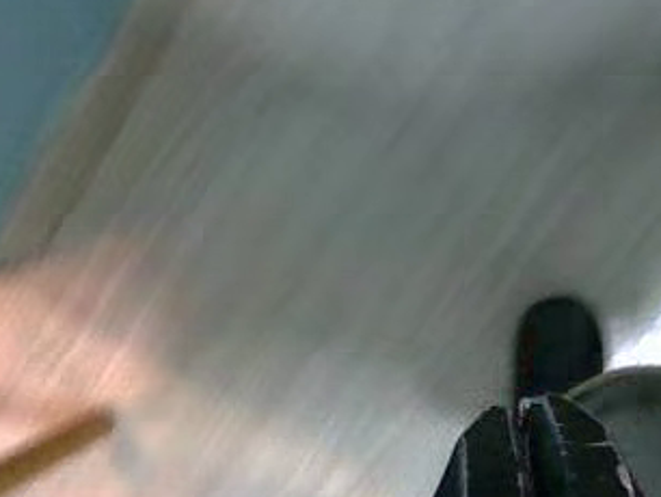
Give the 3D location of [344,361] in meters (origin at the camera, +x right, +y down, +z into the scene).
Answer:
(0.011, 0.081, 0.639)

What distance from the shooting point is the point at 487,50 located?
616 mm

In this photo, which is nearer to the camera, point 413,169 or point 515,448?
point 515,448

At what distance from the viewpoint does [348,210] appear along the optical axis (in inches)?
25.17

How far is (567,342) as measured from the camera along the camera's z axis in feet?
1.931

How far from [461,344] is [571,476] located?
559mm

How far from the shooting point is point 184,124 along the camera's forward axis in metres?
0.649

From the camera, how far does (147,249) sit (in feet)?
2.154

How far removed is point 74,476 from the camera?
689 millimetres

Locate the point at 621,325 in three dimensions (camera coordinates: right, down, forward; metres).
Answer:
(0.208, 0.054, 0.616)

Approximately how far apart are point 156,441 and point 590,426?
0.618 meters

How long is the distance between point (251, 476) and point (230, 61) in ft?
0.981

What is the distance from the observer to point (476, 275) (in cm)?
62.7

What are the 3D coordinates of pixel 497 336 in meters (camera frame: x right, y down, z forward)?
(0.120, 0.062, 0.630)

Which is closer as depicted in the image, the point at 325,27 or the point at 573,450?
the point at 573,450

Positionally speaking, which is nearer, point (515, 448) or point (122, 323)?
point (515, 448)

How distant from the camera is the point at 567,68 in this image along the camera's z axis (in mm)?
608

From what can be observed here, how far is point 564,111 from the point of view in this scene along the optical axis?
0.611 m

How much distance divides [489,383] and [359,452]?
108mm

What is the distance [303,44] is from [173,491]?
340 millimetres

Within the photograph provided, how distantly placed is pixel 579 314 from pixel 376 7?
25.4 centimetres
